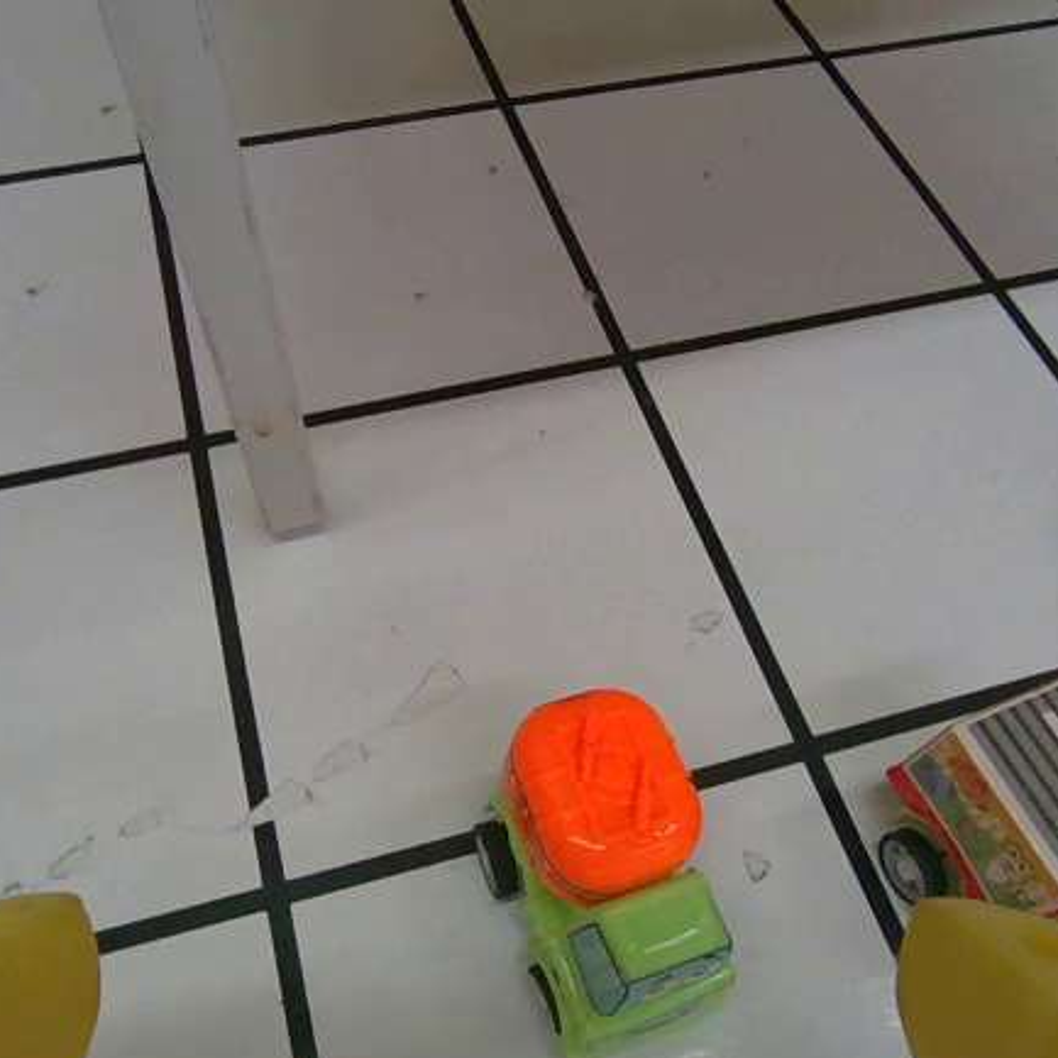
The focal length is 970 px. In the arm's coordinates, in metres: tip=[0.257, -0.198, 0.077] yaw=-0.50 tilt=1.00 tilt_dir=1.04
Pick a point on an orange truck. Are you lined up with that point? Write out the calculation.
Orange truck: at (602, 856)
Where the gripper would land if lowered straight down: (470, 1033)
Offset right in the picture ≈ 0.017 m
Offset up in the picture ≈ 0.019 m
Picture right, in the arm's axes = (cos(yaw), sin(yaw)) = (cos(-0.50), sin(-0.50)) = (0.878, -0.479)
Picture up, in the arm's axes = (-sin(yaw), cos(yaw)) = (0.479, 0.878)
Move = offset right × picture right + offset up × picture up = 0.017 × (0.878, -0.479) + 0.019 × (0.479, 0.878) = (0.024, 0.009) m
Goal = tip + move = (0.257, -0.198) + (0.024, 0.009) = (0.281, -0.189) m
Length of the move = √(0.024² + 0.009²) = 0.026 m
Lined up (within 0.02 m)? 0.026 ≥ 0.02, so no
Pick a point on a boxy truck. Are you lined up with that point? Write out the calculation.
Boxy truck: at (1047, 805)
Where the gripper would land if lowered straight down: (470, 1033)
Offset right in the picture ≈ 0.081 m
Offset up in the picture ≈ 0.026 m
Picture right, in the arm's axes = (cos(yaw), sin(yaw)) = (cos(-0.50), sin(-0.50)) = (0.878, -0.479)
Picture up, in the arm's axes = (-sin(yaw), cos(yaw)) = (0.479, 0.878)
Move = offset right × picture right + offset up × picture up = 0.081 × (0.878, -0.479) + 0.026 × (0.479, 0.878) = (0.084, -0.016) m
Goal = tip + move = (0.257, -0.198) + (0.084, -0.016) = (0.341, -0.214) m
Length of the move = √(0.084² + (-0.016)²) = 0.086 m
Lined up (within 0.02 m)? 0.086 ≥ 0.02, so no
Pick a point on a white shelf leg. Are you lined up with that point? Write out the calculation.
White shelf leg: at (226, 269)
Where the gripper would land if lowered straight down: (470, 1033)
Offset right in the picture ≈ -0.039 m
Offset up in the picture ≈ 0.093 m
Picture right, in the arm's axes = (cos(yaw), sin(yaw)) = (cos(-0.50), sin(-0.50)) = (0.878, -0.479)
Picture up, in the arm's axes = (-sin(yaw), cos(yaw)) = (0.479, 0.878)
Move = offset right × picture right + offset up × picture up = -0.039 × (0.878, -0.479) + 0.093 × (0.479, 0.878) = (0.010, 0.100) m
Goal = tip + move = (0.257, -0.198) + (0.010, 0.100) = (0.267, -0.098) m
Length of the move = √(0.010² + 0.100²) = 0.100 m
Lined up (within 0.02 m)? 0.100 ≥ 0.02, so no
